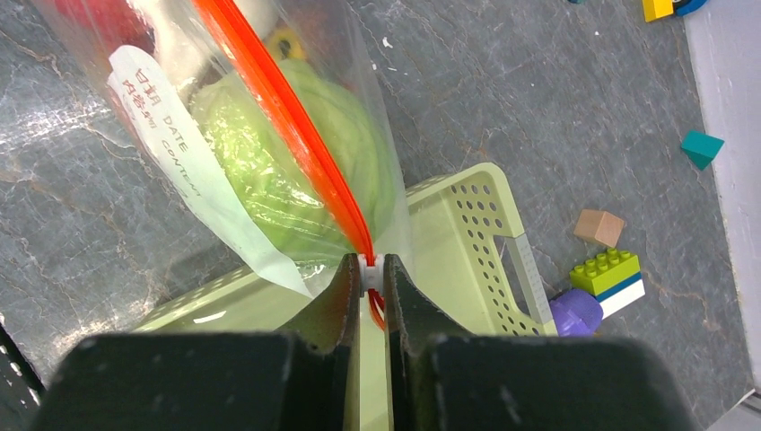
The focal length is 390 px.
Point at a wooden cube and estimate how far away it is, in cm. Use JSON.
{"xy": [598, 229], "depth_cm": 39.0}
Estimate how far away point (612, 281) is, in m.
0.400
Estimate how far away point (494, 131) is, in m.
0.375
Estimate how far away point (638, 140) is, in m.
0.432
